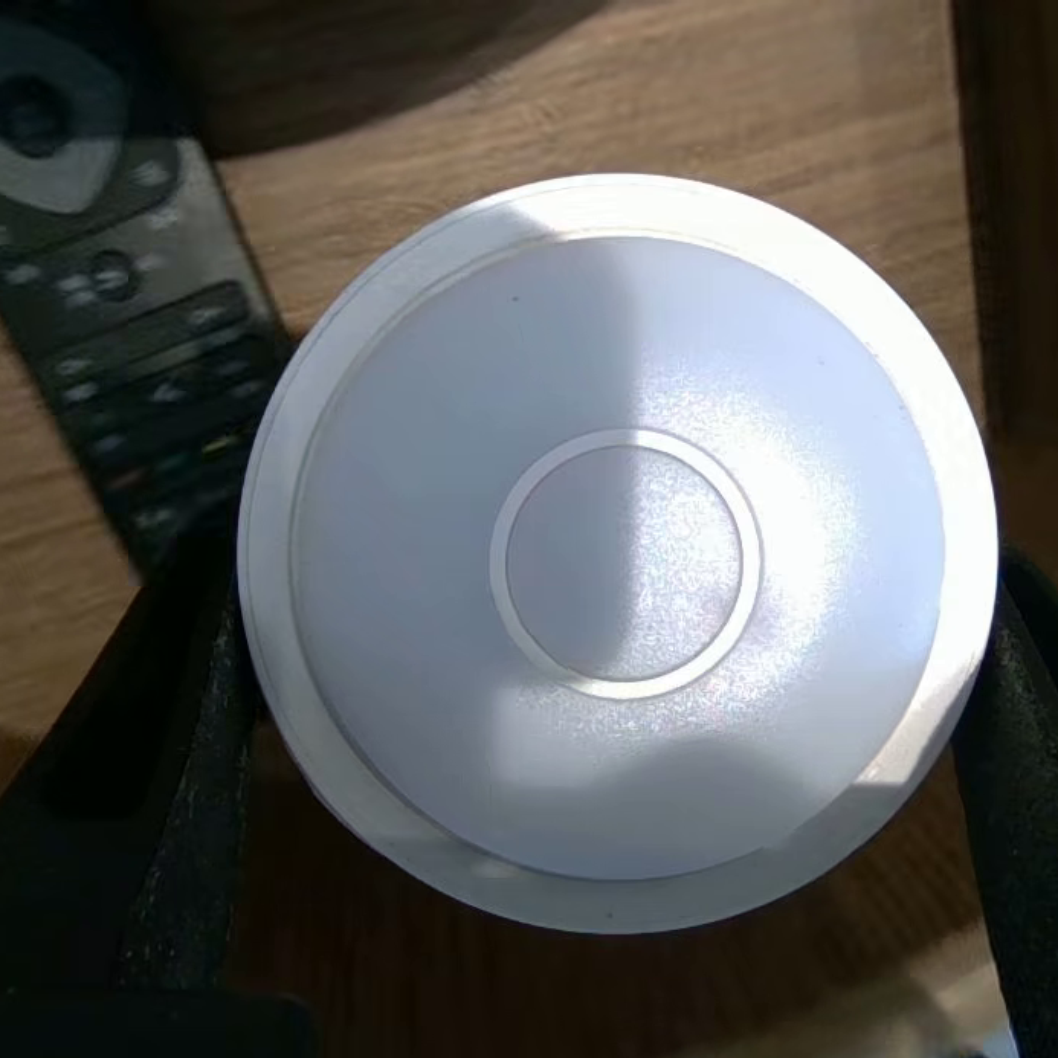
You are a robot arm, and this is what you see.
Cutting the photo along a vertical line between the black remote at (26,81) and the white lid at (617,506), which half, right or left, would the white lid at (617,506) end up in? Right.
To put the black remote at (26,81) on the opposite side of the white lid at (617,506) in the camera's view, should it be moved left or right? Right.
